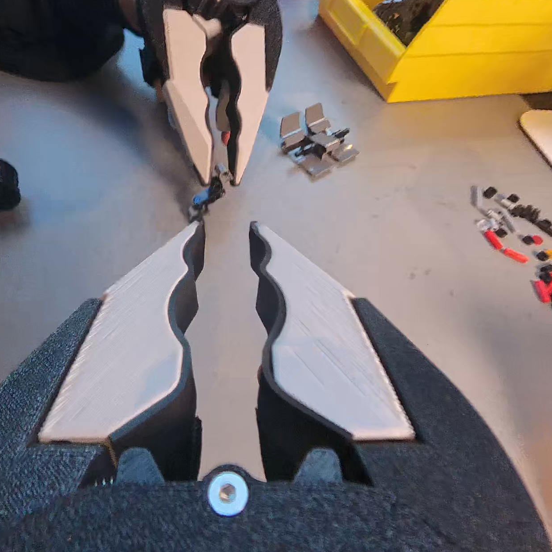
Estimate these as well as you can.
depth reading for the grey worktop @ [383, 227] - 0.282 m
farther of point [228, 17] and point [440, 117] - point [440, 117]
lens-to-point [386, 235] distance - 0.279 m
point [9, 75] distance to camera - 0.282 m
